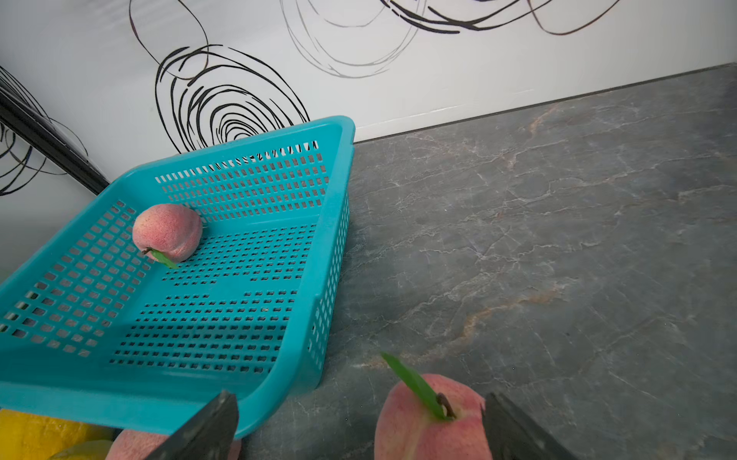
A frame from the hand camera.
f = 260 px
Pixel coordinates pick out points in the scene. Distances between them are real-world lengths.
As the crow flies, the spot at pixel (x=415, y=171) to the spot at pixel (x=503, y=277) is 6.9 in.
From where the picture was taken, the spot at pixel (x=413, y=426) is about 5.0 in away.
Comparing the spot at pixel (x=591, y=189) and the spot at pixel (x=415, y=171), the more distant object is the spot at pixel (x=415, y=171).
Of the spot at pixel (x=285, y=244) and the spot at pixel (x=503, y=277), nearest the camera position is the spot at pixel (x=503, y=277).
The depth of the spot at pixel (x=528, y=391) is 6.8 in.
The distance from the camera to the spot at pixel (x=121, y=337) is 12.2 in.
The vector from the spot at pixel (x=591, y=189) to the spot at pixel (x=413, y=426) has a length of 10.7 in.
